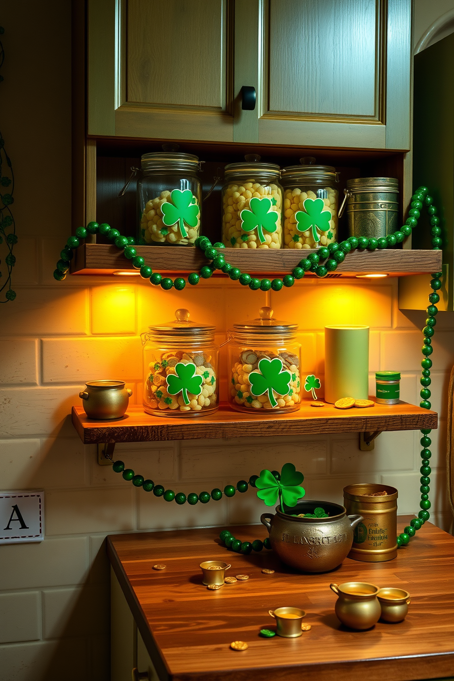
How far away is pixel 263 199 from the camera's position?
143 cm

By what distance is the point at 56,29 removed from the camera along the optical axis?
159cm

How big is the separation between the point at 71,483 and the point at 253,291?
2.22ft

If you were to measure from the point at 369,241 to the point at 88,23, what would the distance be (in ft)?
2.42

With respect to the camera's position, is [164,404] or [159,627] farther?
[164,404]

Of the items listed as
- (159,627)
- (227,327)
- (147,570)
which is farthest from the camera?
(227,327)

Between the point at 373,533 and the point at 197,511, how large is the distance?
47 centimetres

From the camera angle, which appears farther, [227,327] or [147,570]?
[227,327]

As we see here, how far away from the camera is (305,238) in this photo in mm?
1470

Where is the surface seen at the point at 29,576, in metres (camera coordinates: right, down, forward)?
(-0.49, 0.58, 1.64)

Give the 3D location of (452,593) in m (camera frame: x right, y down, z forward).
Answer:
(0.46, 0.52, 1.36)

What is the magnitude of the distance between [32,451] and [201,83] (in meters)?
0.95

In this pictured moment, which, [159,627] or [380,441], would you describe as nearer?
[159,627]

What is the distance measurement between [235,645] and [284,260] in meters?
0.76

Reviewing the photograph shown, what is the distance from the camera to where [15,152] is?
1.58m

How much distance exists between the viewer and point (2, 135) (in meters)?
1.57

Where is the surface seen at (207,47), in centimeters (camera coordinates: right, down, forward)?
(-4, -61, 138)

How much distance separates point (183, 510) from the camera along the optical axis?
5.71 ft

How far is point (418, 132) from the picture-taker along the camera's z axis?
1685 mm

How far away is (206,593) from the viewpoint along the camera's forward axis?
136cm

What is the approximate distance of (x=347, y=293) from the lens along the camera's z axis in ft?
5.90

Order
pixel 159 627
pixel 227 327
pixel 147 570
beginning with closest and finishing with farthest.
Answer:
pixel 159 627 → pixel 147 570 → pixel 227 327

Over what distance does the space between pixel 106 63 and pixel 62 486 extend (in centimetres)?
99
